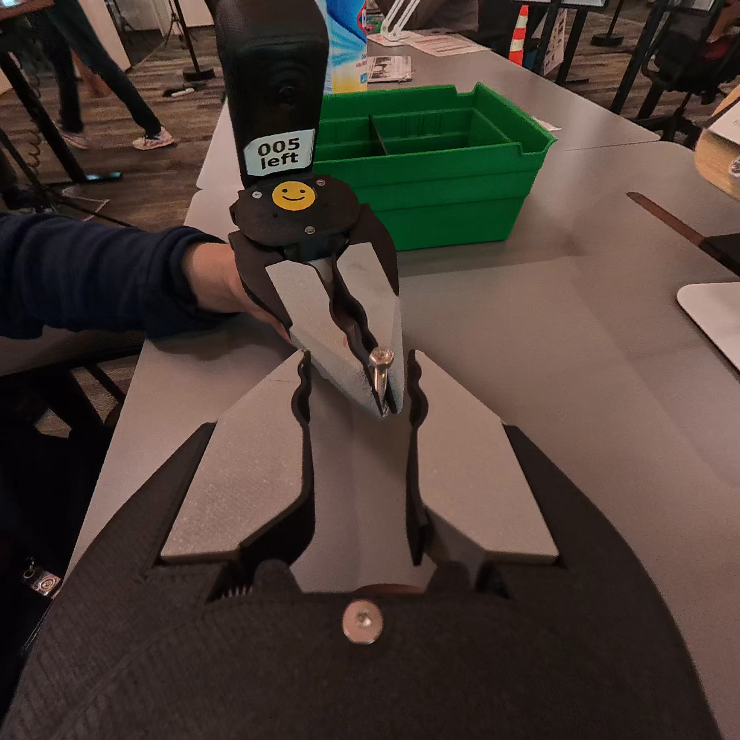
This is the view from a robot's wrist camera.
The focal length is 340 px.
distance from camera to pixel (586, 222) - 43.3 cm.
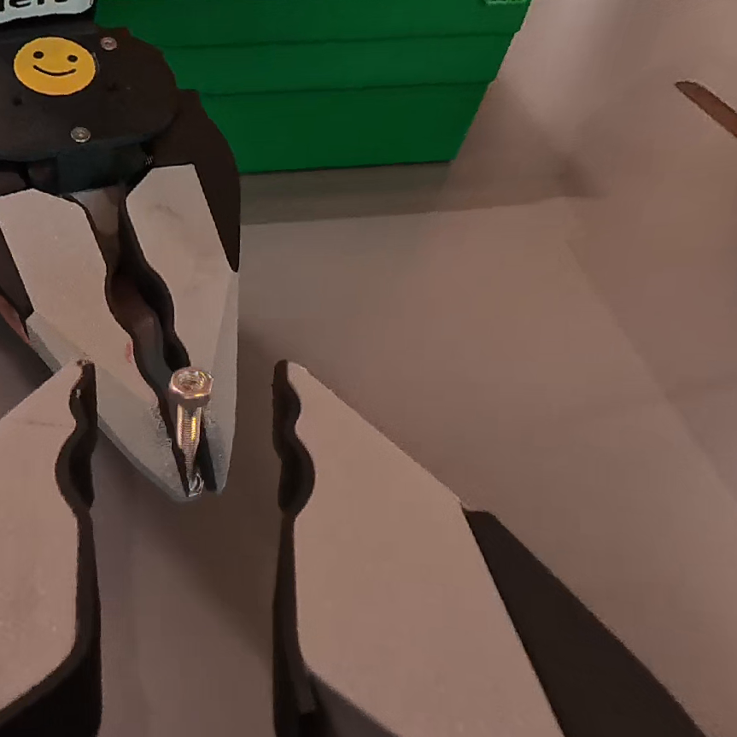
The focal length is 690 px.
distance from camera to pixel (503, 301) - 37.7 cm.
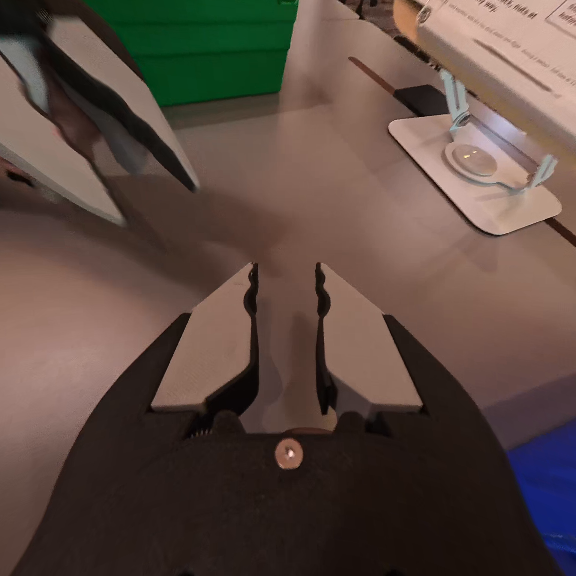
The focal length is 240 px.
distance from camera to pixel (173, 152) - 13.1 cm.
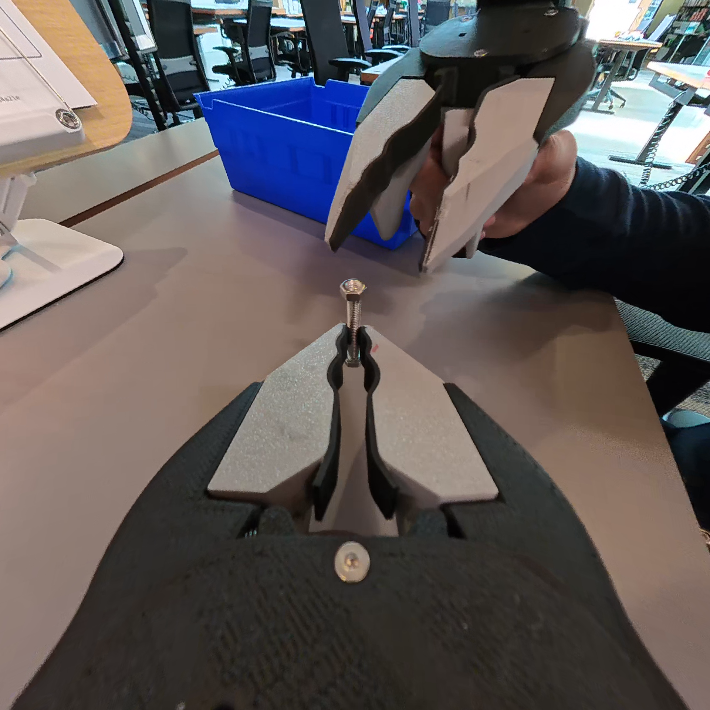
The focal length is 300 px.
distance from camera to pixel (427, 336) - 25.1 cm.
